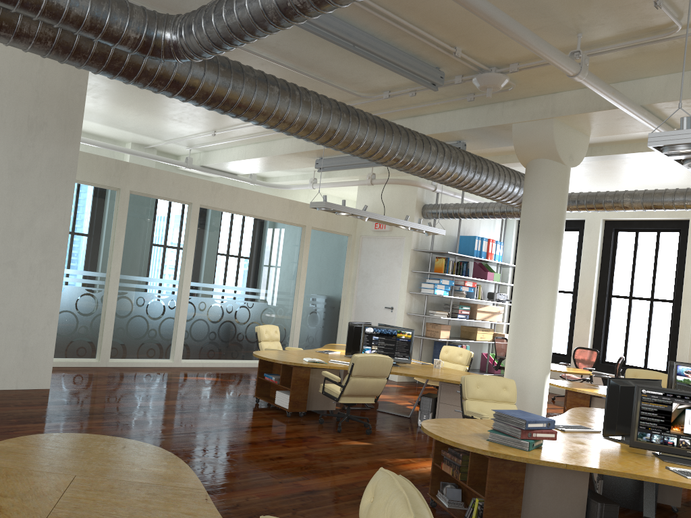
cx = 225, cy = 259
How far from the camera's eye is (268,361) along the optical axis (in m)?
8.72

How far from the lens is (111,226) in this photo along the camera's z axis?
10.2 meters

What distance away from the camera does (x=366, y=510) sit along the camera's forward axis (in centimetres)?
257

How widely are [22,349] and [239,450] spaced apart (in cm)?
328

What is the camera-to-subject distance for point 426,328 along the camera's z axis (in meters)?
12.6

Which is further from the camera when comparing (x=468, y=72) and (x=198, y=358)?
(x=198, y=358)

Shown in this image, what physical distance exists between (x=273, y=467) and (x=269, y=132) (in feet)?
21.9

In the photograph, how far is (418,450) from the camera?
6999 mm

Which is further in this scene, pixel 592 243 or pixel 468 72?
pixel 592 243

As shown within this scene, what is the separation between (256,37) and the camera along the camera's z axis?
3.99 metres

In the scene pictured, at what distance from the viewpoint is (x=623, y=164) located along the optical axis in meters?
10.2

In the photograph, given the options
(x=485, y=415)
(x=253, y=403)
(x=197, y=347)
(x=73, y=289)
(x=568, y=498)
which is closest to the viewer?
(x=568, y=498)

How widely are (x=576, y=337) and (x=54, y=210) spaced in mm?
11544

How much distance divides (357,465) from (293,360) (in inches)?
84.5

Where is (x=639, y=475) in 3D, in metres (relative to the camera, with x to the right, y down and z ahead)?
(2.86, 1.49, 4.13)

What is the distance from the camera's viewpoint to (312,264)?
42.8ft

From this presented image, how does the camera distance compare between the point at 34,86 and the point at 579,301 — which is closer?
the point at 34,86

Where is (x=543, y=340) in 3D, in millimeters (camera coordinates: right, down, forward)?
(3956, 1021, 7454)

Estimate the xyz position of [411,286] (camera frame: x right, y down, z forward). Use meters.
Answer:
(3.91, 0.57, 12.58)

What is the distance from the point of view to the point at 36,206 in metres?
7.75

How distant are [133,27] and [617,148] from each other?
8137 mm

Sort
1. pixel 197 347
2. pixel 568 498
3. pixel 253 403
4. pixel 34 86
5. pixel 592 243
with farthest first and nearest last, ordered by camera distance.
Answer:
pixel 592 243, pixel 197 347, pixel 253 403, pixel 34 86, pixel 568 498

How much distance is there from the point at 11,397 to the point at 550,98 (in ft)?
24.6
